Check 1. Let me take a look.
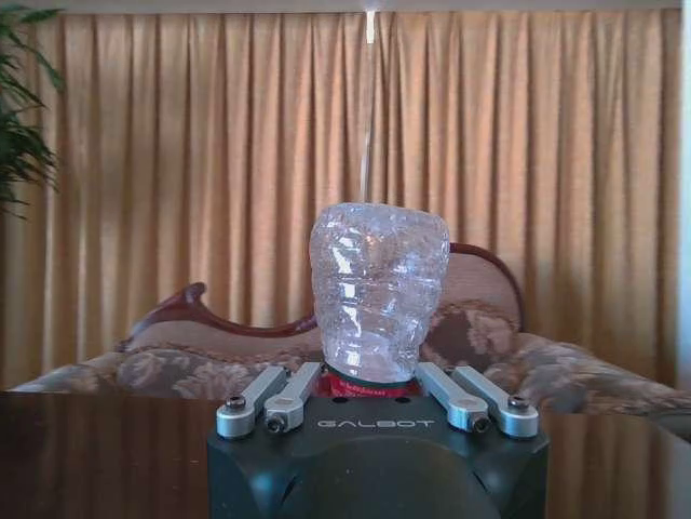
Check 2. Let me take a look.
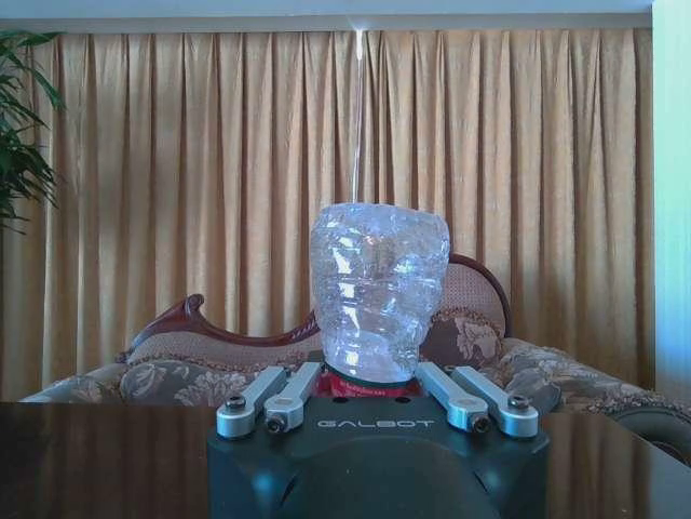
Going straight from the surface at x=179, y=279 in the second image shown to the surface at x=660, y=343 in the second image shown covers 2.45 metres.
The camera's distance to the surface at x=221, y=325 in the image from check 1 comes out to 1.78 metres.
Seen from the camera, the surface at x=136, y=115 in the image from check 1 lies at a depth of 2.35 metres.
